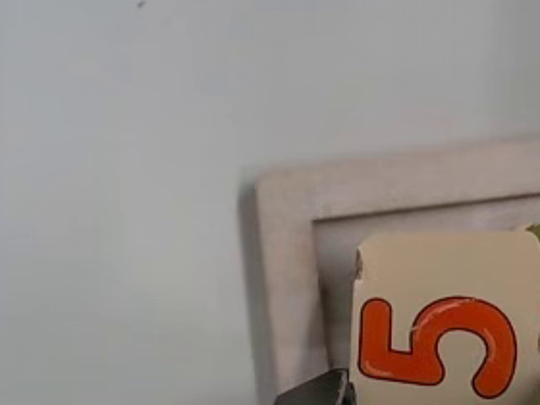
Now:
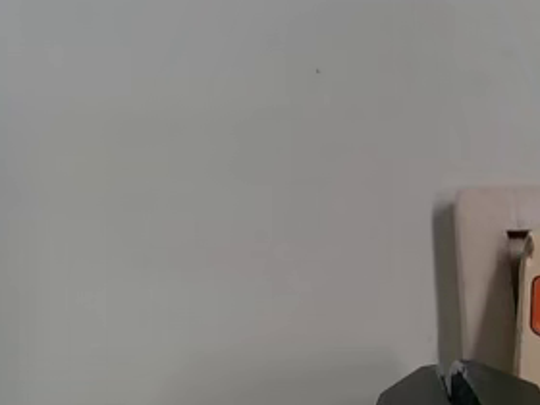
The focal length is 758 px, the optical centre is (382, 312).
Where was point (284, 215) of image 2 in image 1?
[72, 230]
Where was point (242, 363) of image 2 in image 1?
out of view
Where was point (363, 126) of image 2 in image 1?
[147, 102]
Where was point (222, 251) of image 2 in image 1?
[13, 282]
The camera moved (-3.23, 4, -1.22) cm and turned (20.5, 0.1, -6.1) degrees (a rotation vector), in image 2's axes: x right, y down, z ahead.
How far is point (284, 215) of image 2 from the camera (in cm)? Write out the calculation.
Same point in image 1: (72, 230)
Lens distortion: small
With the camera's turn undone = (72, 230) rotated by (-20.5, -0.1, 6.1) degrees = (61, 471)
Parallax in y = 471 - 215 = 256 px
Pixels from centre = 471 - 312 = 159 px
Depth = (focal length × move down - pixels from centre × move ahead) / parallax = (758 × 4 - 159 × (-1.22)) / 256 = (3032 - (-193.98)) / 256 = 3225.98 / 256 = 12.6 cm
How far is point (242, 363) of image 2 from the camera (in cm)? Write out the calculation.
Same point in image 1: out of view, so can't triangulate
Depth ≈ 11.5 cm
